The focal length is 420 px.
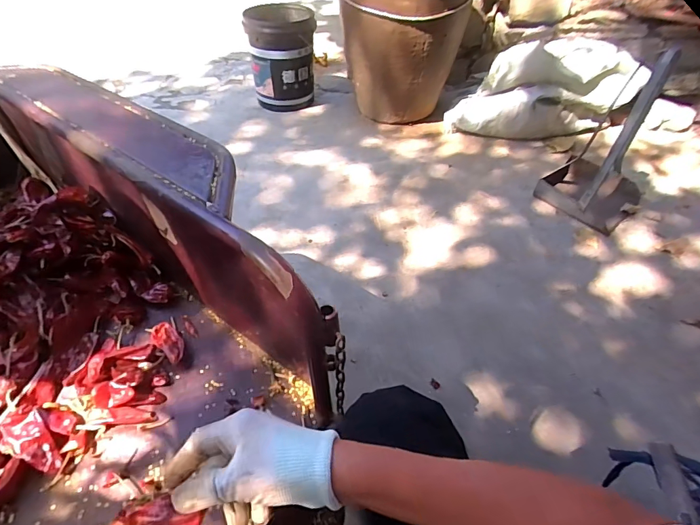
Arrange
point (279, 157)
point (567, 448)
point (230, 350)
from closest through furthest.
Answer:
point (230, 350) < point (567, 448) < point (279, 157)

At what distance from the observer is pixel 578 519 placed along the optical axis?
0.305 m

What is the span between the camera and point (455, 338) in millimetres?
1068

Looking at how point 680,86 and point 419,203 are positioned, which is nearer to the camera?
point 419,203

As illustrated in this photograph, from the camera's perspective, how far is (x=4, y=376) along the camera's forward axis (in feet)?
1.563

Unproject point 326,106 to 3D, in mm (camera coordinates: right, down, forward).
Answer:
(-106, -703, 1885)

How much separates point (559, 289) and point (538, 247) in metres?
0.158

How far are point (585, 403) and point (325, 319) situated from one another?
0.843m

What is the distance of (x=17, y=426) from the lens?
1.445ft

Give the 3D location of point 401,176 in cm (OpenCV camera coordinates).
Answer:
(18.8, -31.1, 151.3)

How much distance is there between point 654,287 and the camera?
1.159 m

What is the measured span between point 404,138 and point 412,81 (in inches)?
9.77

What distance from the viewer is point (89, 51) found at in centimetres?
221.3

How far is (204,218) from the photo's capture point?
0.376m

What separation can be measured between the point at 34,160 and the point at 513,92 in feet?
5.075

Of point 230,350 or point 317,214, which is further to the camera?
point 317,214

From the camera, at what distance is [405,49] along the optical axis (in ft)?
4.860

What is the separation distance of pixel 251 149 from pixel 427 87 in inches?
28.62

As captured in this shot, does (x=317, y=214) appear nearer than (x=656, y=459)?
No

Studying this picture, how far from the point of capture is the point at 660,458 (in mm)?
562

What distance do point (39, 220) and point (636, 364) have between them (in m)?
1.238

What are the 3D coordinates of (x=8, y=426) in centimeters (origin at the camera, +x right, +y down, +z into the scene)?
(-36.2, 17.4, 44.2)

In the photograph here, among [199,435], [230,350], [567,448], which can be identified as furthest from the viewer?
[567,448]
